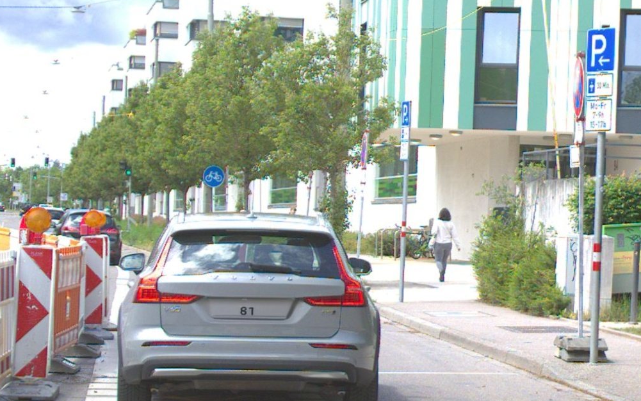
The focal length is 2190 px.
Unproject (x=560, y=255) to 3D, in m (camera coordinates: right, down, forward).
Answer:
(3.56, 0.82, 32.47)

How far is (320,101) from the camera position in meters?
44.0

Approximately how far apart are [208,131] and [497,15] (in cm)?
1592

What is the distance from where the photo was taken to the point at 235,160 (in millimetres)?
70851

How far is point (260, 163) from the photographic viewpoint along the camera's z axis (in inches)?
2422

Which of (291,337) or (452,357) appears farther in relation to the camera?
(452,357)

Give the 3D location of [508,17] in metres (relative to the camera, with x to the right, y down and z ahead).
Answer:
(5.21, -5.03, 60.66)

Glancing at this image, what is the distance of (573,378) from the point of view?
20.1 meters

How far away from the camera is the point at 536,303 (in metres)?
33.3

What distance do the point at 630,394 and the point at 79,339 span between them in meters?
5.20

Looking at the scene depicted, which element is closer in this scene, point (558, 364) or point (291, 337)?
point (291, 337)

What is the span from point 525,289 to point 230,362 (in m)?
20.6

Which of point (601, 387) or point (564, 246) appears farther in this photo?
point (564, 246)

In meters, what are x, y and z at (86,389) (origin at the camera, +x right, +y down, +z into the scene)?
(-1.91, 1.53, 17.93)

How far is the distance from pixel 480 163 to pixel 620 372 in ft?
151

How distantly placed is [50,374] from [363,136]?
27219mm

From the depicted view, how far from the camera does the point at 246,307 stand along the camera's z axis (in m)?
14.4

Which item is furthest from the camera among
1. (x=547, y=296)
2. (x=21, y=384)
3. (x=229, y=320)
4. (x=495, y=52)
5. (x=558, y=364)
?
(x=495, y=52)

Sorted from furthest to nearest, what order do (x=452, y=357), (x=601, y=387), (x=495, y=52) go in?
(x=495, y=52), (x=452, y=357), (x=601, y=387)

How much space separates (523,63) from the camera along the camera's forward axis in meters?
58.0

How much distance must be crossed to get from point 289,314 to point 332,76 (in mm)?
30348

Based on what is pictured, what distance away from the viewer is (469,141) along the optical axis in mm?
67457

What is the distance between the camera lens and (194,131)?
72.1 metres
